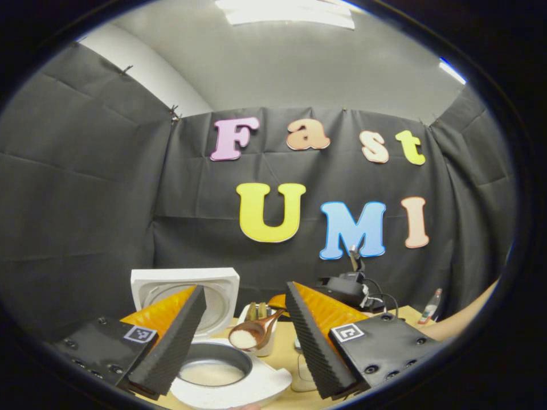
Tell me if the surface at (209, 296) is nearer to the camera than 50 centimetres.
Yep
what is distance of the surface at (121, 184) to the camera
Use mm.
~671 millimetres
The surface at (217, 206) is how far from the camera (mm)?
~914 millimetres
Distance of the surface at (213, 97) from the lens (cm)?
~242.6 centimetres
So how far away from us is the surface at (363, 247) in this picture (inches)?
~31.1 inches
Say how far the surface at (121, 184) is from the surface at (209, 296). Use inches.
~30.7 inches
